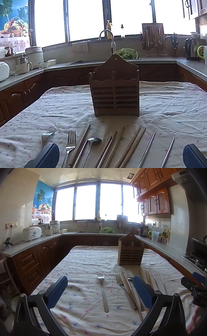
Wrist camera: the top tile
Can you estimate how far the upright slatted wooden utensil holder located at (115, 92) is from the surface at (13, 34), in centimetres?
about 218.3 cm
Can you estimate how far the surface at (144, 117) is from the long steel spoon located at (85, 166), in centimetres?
about 23.6 cm
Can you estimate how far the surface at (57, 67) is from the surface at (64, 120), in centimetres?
about 123.1 cm
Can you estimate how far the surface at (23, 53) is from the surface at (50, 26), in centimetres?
about 67.4 cm
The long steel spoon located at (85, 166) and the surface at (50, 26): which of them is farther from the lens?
the surface at (50, 26)
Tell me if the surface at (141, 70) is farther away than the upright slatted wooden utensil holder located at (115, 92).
yes
